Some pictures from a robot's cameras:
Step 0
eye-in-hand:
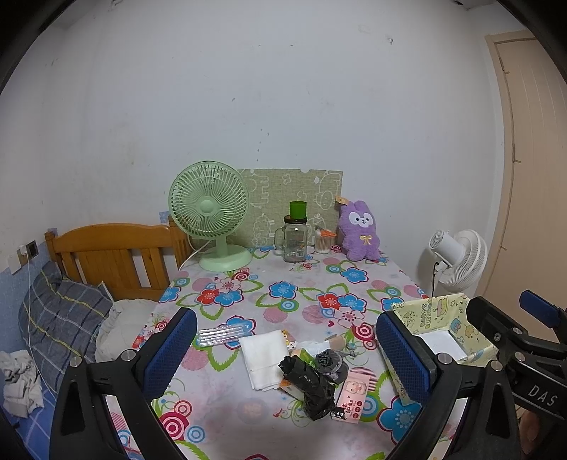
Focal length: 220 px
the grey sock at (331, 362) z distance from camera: 11.1 inches
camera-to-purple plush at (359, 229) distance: 27.3 inches
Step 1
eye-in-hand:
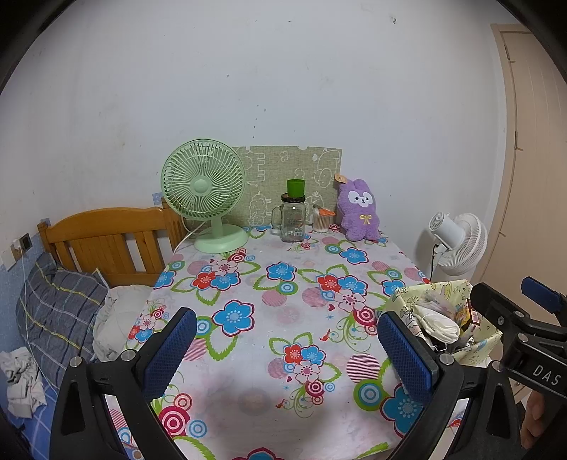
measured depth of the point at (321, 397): 10.1 inches
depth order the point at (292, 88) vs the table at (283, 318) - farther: the point at (292, 88)
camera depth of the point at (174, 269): 20.8 inches
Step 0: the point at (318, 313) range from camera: 18.1 inches
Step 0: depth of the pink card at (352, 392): 10.3 inches
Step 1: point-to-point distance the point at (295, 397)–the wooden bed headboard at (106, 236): 35.5 inches
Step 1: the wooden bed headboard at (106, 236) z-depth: 26.6 inches
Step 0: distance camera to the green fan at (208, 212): 20.2 inches
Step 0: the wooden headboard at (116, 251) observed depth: 28.2 inches
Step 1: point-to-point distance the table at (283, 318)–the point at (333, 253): 11.2 inches
